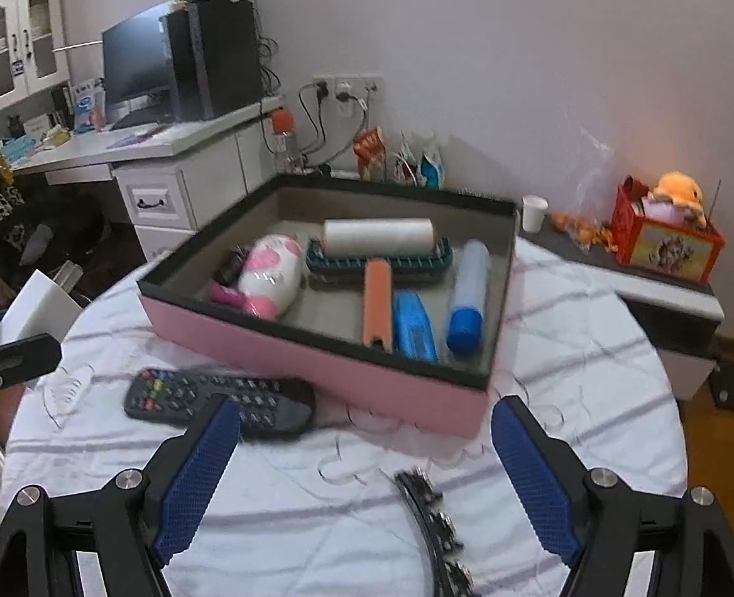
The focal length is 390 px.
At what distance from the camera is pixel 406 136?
1140 mm

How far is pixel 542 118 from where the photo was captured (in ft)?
3.07

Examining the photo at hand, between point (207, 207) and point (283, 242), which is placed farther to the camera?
point (207, 207)

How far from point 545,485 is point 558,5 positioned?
1148mm

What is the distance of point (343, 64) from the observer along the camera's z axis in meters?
1.06

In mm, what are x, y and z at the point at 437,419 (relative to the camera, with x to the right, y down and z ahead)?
(42, 73, 224)

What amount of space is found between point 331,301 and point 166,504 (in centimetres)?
26.7

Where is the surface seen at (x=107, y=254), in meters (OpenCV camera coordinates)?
(-1.433, -0.244, 1.785)

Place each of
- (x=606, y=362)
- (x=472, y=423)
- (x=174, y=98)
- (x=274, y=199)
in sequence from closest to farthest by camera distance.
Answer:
1. (x=472, y=423)
2. (x=606, y=362)
3. (x=274, y=199)
4. (x=174, y=98)

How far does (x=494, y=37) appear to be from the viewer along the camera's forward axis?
850 mm

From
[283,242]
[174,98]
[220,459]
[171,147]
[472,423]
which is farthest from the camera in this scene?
[174,98]

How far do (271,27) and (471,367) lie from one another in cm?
129.8

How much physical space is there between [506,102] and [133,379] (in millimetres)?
1099

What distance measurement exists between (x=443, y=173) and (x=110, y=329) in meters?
1.07

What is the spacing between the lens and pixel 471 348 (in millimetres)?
266

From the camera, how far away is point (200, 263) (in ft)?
1.12

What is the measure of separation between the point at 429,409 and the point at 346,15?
3.890 ft

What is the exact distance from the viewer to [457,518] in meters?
0.18

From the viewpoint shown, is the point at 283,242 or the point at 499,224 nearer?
the point at 283,242

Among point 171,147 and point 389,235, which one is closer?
point 389,235

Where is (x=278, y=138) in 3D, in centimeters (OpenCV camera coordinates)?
(-27.0, -49.0, 109.9)

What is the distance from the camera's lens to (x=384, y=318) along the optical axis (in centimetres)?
28.1

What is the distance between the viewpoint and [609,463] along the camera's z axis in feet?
0.64
